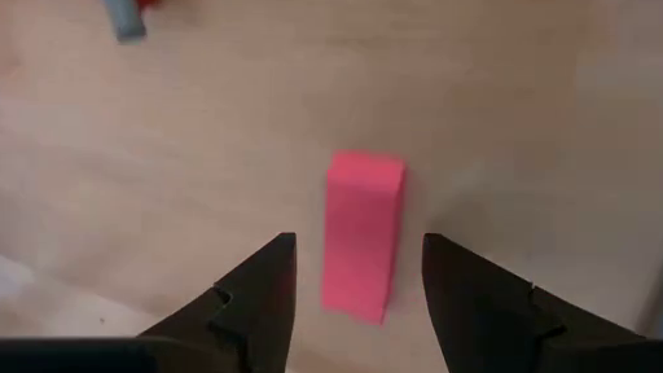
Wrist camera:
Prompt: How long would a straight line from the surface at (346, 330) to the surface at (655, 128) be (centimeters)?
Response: 10.1

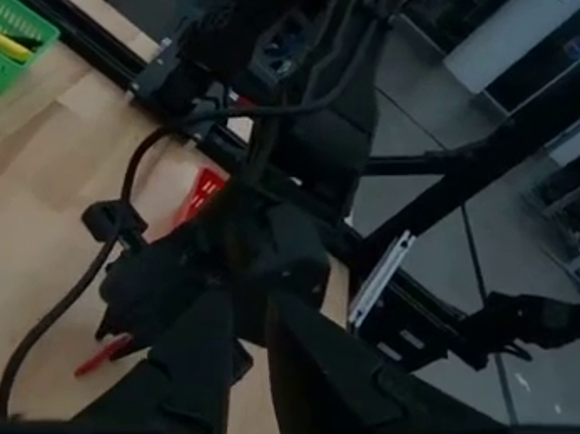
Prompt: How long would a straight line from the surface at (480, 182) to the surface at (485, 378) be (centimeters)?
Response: 245.0

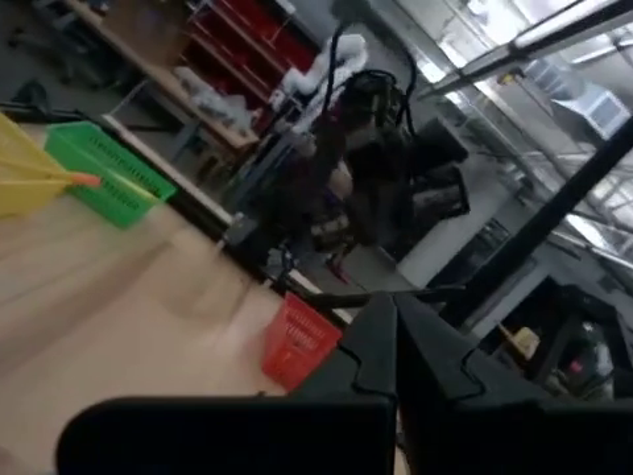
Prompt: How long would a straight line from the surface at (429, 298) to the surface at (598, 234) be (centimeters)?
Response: 467.9

